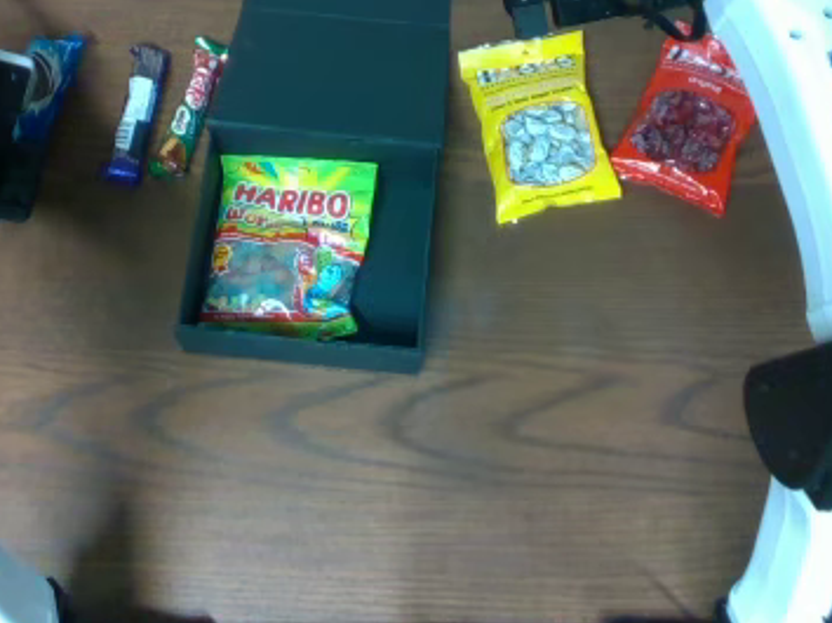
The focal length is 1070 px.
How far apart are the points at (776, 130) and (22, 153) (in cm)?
58.9
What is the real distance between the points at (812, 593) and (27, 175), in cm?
63.7
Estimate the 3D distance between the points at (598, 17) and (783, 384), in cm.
27.3
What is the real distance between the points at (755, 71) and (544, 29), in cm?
20.8
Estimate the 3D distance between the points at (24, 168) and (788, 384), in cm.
60.8
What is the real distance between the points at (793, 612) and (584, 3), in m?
0.382
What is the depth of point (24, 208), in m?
0.867
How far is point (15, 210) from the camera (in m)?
0.867
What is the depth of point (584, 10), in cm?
67.2
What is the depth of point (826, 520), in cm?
54.2
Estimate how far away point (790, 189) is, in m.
0.505
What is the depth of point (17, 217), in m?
0.868
